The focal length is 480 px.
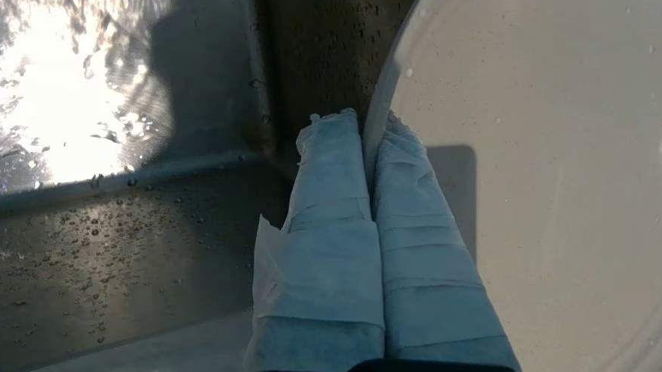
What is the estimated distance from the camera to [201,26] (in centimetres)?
33.5

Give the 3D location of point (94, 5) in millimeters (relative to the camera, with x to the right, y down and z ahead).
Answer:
(-160, -122, 313)

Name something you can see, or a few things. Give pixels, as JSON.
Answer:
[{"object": "cream-white plate", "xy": [591, 147]}]

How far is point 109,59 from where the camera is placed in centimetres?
31.9

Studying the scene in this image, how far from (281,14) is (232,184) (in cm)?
11.6

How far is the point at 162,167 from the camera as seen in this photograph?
0.33 meters

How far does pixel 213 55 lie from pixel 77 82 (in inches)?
3.65

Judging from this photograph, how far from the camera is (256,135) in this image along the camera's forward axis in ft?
1.14

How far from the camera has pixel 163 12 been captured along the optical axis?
326mm

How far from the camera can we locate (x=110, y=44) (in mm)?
318

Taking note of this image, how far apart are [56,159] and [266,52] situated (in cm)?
15.8

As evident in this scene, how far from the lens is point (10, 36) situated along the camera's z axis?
0.985 feet

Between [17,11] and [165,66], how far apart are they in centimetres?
9.9

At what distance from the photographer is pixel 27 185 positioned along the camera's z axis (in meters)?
0.31

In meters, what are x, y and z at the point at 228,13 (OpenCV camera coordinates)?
(-0.075, -0.125, 0.339)
